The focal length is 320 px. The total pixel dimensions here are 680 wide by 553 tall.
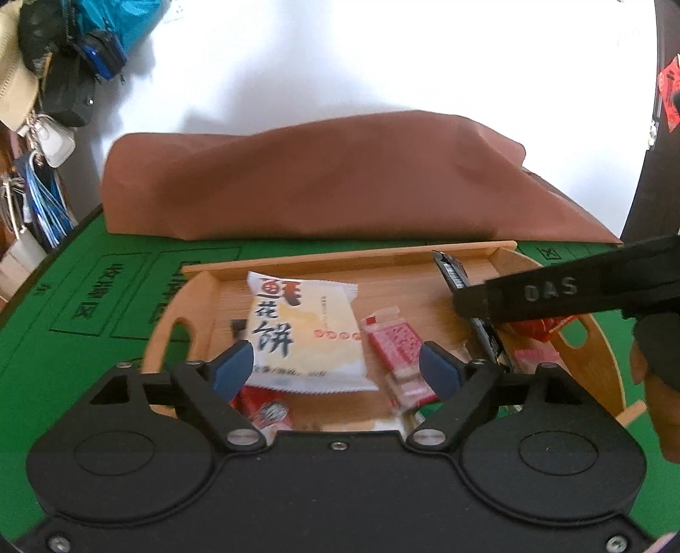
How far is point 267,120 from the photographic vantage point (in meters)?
0.804

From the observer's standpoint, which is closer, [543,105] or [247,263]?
[247,263]

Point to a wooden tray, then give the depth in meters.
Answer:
[340, 260], 0.331 meters

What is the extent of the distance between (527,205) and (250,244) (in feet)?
1.352

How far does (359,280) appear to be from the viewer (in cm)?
32.5

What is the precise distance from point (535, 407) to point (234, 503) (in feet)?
0.237

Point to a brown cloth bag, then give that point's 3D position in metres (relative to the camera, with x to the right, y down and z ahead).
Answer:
(340, 179), at (0.004, -0.126, 0.415)

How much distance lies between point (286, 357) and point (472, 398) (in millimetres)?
145

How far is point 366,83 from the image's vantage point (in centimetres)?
74.2

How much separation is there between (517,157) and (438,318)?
544 mm

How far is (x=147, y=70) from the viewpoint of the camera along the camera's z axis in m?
0.687

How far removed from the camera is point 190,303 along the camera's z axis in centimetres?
26.7

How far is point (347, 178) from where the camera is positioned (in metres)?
0.416

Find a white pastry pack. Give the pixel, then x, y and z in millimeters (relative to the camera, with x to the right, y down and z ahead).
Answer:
(304, 336), at (-23, 44, 219)

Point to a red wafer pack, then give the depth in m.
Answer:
(400, 353), 0.226 m

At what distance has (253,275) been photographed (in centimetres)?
27.4

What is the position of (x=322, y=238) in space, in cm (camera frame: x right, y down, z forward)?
(-1.9, -4.6, 41.7)

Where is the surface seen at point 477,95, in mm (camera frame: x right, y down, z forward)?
(398, -502, 736)

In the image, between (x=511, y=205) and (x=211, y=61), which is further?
(x=211, y=61)

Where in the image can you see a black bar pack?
(457,281)

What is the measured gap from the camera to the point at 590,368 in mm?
199
